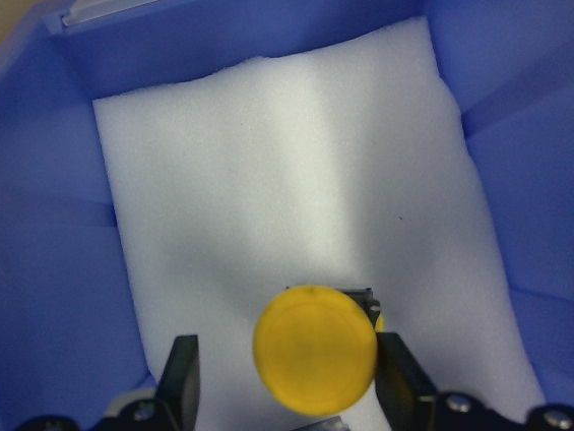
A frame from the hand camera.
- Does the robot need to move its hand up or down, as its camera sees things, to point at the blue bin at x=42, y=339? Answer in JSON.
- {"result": "up"}
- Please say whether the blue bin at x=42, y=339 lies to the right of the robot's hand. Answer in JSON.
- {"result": false}
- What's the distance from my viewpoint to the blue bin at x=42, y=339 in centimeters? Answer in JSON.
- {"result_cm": 14.7}
